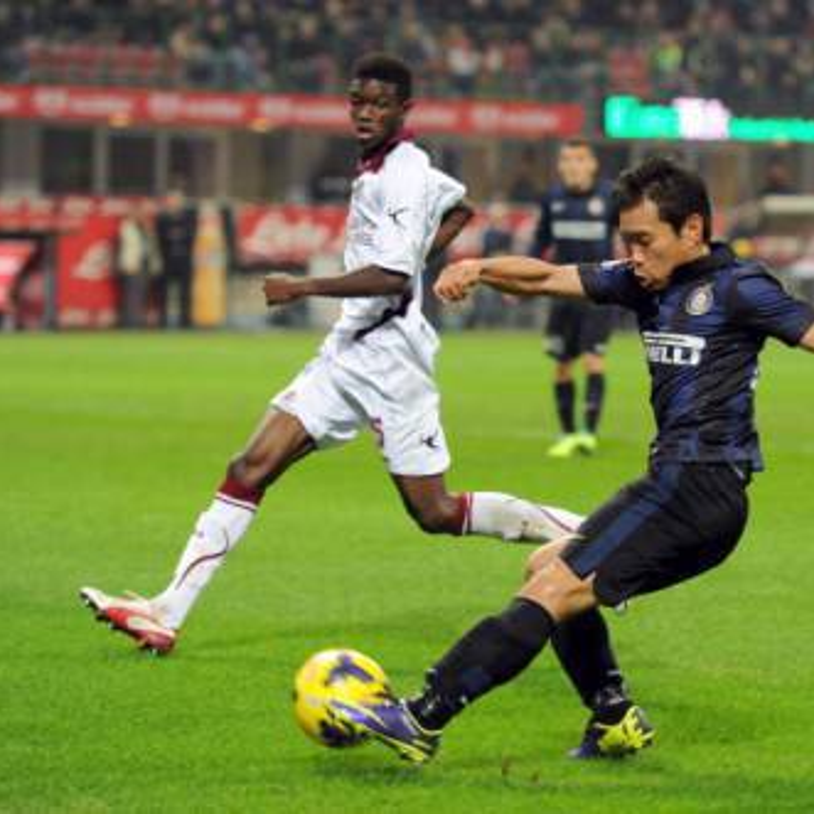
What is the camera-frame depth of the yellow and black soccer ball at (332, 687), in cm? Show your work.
Edges: (342, 647), (342, 748)
Real size across the line of sight ≈ 30.6 cm
Size in pixels = 748 − 647 = 101 px
Focal length ≈ 2570 px
Depth = focal length × real size ÷ size in pixels = 2570 × 30.6 ÷ 101 = 778.6 cm
